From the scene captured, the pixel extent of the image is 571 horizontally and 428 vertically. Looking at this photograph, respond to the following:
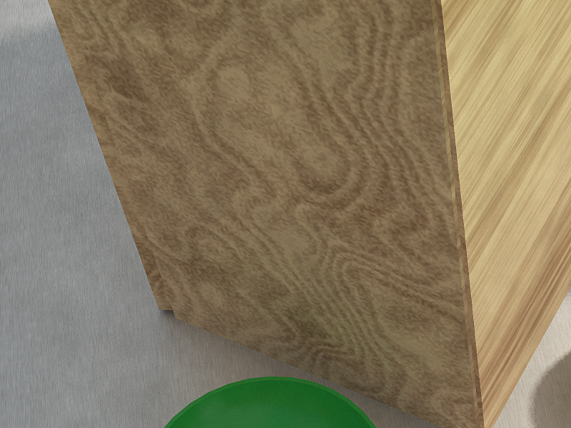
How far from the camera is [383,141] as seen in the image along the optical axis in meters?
0.911

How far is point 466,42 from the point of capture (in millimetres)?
850

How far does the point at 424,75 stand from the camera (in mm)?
847

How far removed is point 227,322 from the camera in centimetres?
118.8

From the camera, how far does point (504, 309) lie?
1.065m

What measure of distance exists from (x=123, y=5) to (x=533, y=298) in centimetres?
35.8

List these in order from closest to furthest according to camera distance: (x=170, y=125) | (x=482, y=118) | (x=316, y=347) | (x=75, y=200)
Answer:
1. (x=482, y=118)
2. (x=170, y=125)
3. (x=316, y=347)
4. (x=75, y=200)

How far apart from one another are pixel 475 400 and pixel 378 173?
22.0cm

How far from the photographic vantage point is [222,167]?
1.025 m

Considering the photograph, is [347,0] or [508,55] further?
[508,55]

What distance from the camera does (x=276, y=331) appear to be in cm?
115.7

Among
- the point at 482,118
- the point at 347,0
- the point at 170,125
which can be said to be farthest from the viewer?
the point at 170,125

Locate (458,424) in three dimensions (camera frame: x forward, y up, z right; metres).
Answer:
(1.122, -0.143, 0.117)

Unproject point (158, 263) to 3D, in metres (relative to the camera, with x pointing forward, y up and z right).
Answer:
(1.174, -0.035, -0.090)

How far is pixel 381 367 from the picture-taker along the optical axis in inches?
43.94

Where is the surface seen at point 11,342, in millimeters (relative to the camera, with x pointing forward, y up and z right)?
(1236, -95, -204)

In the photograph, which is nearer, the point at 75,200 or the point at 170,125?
the point at 170,125

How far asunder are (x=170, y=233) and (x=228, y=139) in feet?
0.496

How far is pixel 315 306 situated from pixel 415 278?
0.113 meters

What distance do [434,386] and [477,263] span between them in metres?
0.142

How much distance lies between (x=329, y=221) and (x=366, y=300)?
76mm

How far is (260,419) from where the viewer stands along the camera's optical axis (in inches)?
45.07
